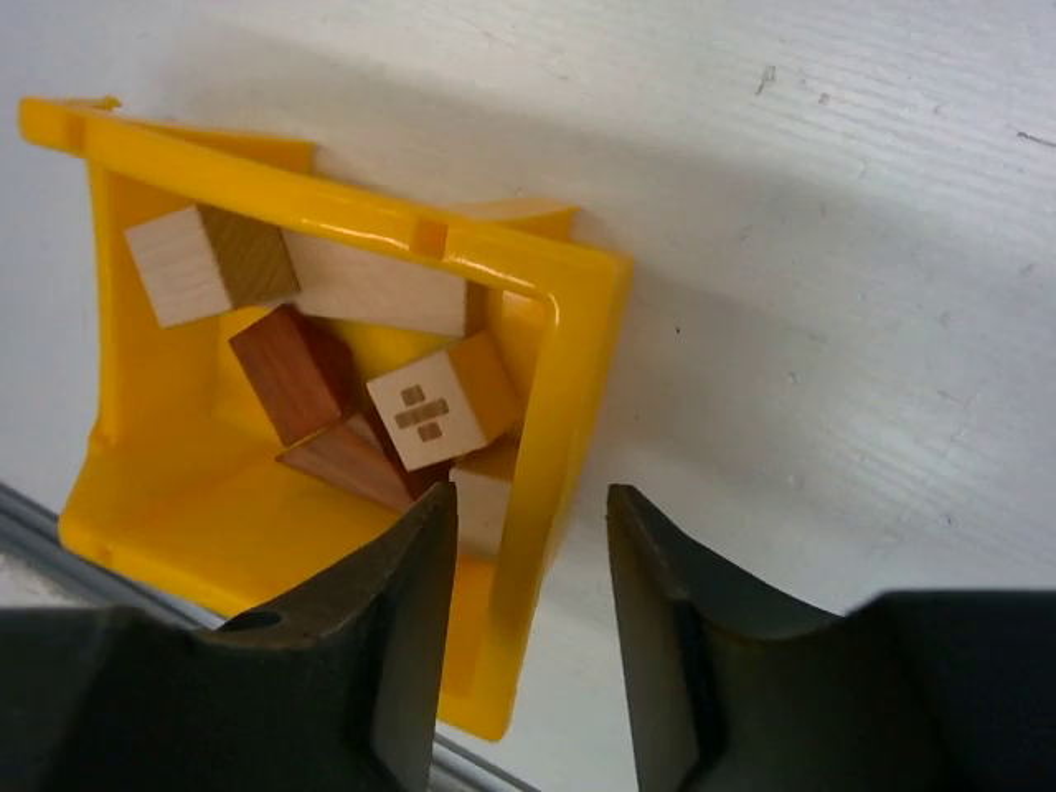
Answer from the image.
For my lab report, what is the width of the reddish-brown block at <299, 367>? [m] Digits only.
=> 0.032
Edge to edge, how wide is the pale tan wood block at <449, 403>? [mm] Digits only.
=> 39
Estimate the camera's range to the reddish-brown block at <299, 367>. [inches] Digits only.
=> 8.1
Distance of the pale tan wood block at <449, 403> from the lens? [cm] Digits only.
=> 18.0
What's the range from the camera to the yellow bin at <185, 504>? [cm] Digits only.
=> 20.1
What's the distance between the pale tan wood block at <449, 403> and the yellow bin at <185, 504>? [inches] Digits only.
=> 3.7
